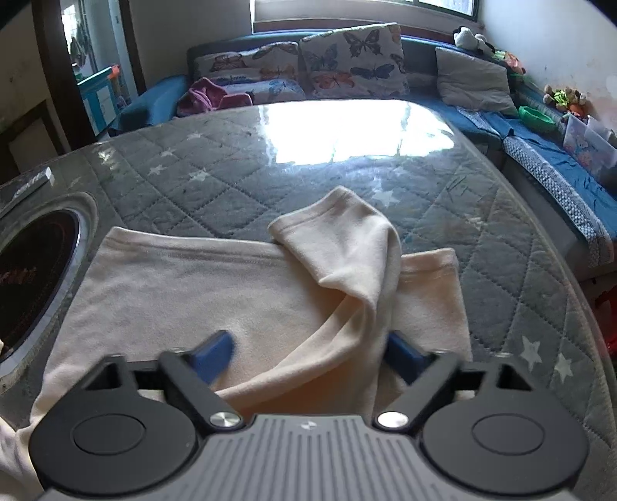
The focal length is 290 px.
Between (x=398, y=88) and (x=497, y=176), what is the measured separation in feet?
4.979

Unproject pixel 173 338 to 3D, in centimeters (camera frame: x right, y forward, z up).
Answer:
(-8.7, 16.6, -4.6)

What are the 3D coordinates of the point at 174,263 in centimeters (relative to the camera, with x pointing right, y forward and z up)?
(-10.4, 20.5, 0.3)

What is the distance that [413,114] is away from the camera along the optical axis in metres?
0.403

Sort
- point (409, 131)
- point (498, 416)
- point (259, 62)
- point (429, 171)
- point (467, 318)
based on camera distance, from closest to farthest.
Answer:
point (498, 416), point (467, 318), point (429, 171), point (409, 131), point (259, 62)

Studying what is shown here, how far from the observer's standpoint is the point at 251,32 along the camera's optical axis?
1332 mm

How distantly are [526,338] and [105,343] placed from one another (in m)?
0.303

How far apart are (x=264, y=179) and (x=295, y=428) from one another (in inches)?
10.32

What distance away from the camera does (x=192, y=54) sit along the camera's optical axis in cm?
129.1

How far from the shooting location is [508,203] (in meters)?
0.254

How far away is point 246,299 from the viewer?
0.184m

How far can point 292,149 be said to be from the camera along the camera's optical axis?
0.320 metres

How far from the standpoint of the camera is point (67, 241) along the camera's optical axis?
24.7 cm

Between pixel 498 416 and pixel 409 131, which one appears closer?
pixel 498 416

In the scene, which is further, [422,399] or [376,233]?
[376,233]

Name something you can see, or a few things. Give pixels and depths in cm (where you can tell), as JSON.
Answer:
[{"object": "quilted worktop", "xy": [269, 169], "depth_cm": 29.3}, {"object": "folded-over sleeve", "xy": [347, 254]}]

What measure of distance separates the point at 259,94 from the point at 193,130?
1095 mm

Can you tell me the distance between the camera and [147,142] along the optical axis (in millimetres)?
378
